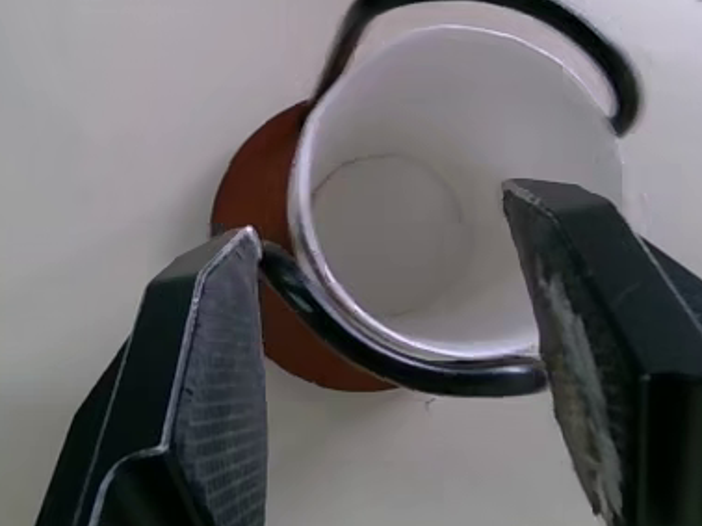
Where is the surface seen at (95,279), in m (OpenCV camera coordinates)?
(-0.081, 0.005, 0.229)

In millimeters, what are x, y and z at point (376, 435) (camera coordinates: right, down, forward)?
(8, 55, 242)

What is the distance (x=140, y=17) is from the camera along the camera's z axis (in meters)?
0.24

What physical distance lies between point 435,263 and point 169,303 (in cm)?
18.6

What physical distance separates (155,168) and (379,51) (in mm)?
104

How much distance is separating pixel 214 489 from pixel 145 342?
0.01 m

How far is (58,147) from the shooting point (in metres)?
0.23

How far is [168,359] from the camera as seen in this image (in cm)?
7.1

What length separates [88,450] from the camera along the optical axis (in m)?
0.07

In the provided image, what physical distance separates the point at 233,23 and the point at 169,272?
0.19m

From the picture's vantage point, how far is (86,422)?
67 millimetres

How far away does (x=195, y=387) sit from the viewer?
71 millimetres

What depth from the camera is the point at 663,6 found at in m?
0.30

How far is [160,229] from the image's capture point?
23.5 cm

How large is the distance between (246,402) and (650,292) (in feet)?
0.14

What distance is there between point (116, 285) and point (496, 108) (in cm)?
12.8

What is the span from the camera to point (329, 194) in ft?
0.83

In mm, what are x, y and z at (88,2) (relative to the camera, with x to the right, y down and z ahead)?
(-90, -89, 238)
